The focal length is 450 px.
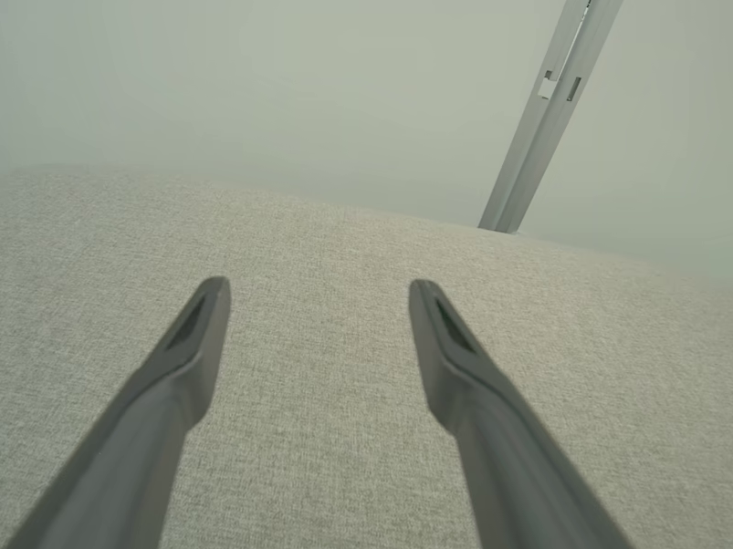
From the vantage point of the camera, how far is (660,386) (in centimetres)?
30.8

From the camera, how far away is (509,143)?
732 millimetres

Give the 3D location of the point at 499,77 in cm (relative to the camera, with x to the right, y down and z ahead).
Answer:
(19.5, -29.1, 67.7)

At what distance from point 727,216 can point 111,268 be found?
939 millimetres

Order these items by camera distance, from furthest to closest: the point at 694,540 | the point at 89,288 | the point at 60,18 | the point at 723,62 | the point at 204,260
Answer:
1. the point at 723,62
2. the point at 60,18
3. the point at 204,260
4. the point at 89,288
5. the point at 694,540

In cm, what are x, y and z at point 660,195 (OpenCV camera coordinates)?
(47.9, -13.0, 78.6)

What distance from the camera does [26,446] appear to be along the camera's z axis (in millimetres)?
175

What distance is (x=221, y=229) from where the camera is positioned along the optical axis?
356mm

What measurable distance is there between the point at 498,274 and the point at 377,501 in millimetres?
241

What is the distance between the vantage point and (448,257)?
0.40 metres

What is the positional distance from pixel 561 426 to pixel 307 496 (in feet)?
0.49

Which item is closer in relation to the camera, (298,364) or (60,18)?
(298,364)

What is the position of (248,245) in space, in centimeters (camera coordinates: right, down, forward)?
(-9.2, -2.3, 34.1)

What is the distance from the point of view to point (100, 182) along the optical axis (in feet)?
1.30

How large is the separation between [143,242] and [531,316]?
0.29 meters

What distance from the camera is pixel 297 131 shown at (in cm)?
70.5

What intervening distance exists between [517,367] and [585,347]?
0.07 meters

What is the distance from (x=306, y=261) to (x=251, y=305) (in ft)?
0.23

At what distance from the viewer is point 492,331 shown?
31.6 centimetres

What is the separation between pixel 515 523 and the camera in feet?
0.20

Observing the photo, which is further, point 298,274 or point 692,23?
point 692,23

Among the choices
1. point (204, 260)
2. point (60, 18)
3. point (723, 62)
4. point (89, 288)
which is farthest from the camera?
point (723, 62)

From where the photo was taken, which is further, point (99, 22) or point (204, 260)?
point (99, 22)
